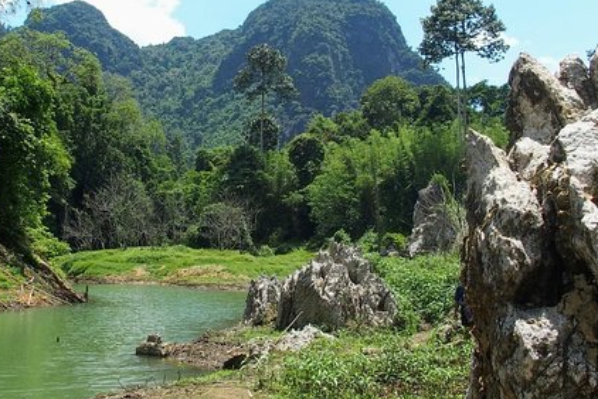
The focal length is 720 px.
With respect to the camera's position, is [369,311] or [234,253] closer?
[369,311]

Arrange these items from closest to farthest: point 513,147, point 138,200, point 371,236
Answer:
point 513,147 → point 371,236 → point 138,200

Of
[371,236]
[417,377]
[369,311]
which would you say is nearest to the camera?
[417,377]

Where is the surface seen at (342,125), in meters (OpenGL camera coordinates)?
(4.49, 7.81, -76.27)

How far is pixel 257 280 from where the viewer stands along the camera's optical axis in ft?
67.6

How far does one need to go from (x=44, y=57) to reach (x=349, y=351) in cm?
4850

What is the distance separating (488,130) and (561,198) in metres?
52.4

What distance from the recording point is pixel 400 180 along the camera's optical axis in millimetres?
57608

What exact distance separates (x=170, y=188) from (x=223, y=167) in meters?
7.37

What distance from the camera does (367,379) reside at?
8.78 metres

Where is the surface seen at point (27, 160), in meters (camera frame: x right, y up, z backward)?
(-10.35, 1.48, -27.03)

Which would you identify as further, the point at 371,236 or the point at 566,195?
the point at 371,236

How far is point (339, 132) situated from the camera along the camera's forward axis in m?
75.3

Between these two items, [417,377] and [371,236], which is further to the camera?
[371,236]

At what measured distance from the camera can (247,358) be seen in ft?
41.0

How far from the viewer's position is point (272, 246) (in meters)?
62.6

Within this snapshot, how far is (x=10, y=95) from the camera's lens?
27.0 meters

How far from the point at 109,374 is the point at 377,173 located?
47.0m

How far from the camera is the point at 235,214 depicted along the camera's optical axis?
199ft

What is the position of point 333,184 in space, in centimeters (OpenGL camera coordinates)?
(287, 125, -6076)

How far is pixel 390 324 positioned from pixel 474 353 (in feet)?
41.1

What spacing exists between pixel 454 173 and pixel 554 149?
1957 inches

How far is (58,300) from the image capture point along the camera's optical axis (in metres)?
26.3
